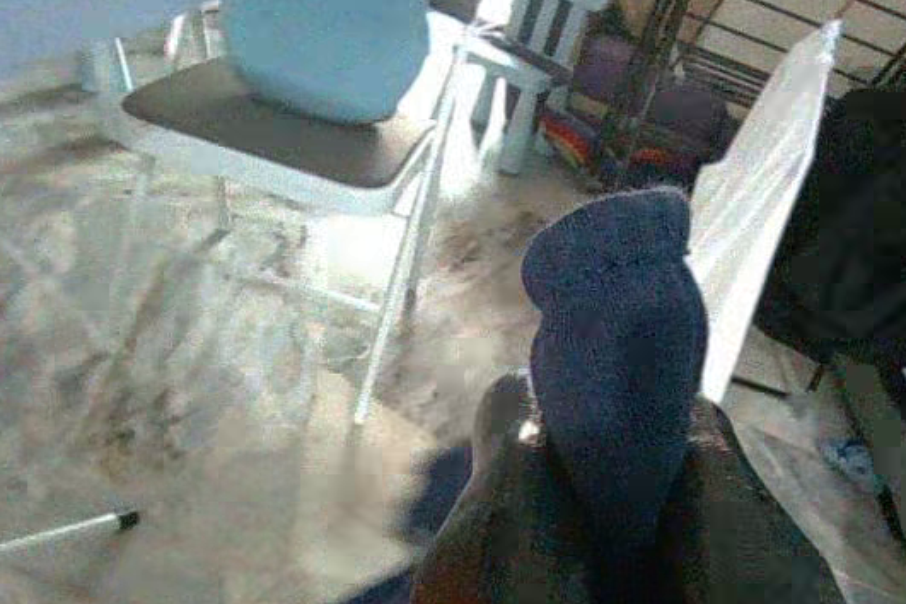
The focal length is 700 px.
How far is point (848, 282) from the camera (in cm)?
91.6
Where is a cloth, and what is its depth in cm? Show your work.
Location: (618, 367)
Opposite edges: (605, 197), (635, 547)
Size in pixels = √((635 - 605)² + (547 - 197)²) = 351 px
Actual size ≈ 3.4 cm
Distance = focal length × actual size / size in pixels = 700 × 3.4 / 351 = 6.8 cm
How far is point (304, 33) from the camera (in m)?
0.91
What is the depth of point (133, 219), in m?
1.02
